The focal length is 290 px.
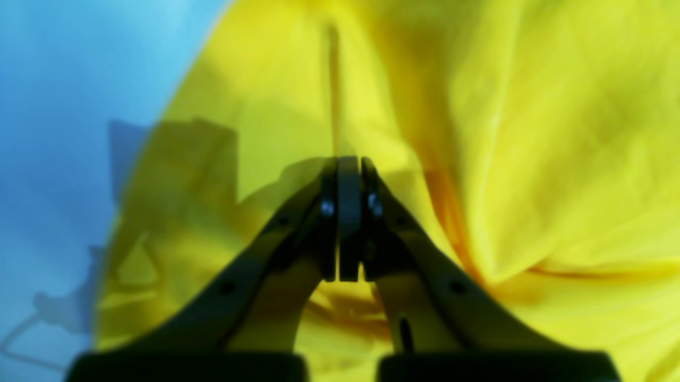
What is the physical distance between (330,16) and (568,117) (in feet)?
0.38

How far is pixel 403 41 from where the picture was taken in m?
0.12

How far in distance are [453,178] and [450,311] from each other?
81 mm

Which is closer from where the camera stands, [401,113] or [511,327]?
[511,327]

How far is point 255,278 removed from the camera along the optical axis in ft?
0.22

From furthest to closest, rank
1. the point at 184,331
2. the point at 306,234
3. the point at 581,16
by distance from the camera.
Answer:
1. the point at 581,16
2. the point at 306,234
3. the point at 184,331

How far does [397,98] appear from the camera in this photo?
124 millimetres

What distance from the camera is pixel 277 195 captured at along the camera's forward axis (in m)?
0.13

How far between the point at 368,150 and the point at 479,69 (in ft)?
0.19

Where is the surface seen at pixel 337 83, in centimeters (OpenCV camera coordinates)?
(-0.3, -4.6, 11.9)

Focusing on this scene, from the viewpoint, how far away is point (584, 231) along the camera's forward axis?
0.454 feet

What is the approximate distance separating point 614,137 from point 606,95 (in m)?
0.02

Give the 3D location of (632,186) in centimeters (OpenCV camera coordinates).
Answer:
(13.7, -0.4, 13.6)

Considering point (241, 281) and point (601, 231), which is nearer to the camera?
point (241, 281)

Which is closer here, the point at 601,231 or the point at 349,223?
the point at 349,223

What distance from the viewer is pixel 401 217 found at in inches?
3.45

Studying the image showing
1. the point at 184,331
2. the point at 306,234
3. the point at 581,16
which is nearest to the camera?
the point at 184,331

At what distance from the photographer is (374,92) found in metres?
0.12

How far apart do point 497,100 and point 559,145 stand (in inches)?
1.65

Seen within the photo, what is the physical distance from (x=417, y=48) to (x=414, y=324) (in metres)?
0.10

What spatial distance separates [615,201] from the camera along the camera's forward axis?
0.447ft

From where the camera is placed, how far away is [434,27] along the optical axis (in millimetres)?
115

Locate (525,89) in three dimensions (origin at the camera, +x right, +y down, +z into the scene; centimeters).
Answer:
(8.1, -4.8, 13.0)
